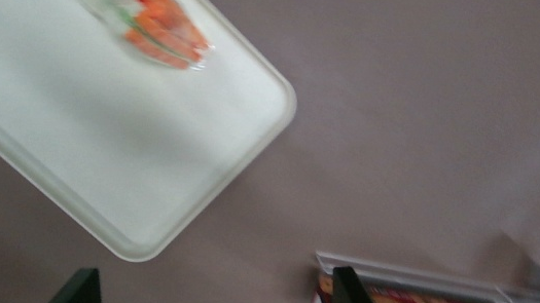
What is the projected distance from the fingertips to the tray at (130, 140) along the approach direction? Give it in cm. A rough figure will do. Return JSON.
Answer:
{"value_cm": 28}
Which way should I jog the tool to line it up with the tray at (130, 140), left or right? Return JSON.
Answer:
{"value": "left"}
Looking at the wrist feed, should the fingers be moved up or down to point at the tray at (130, 140)? Return JSON.
Answer:
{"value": "up"}
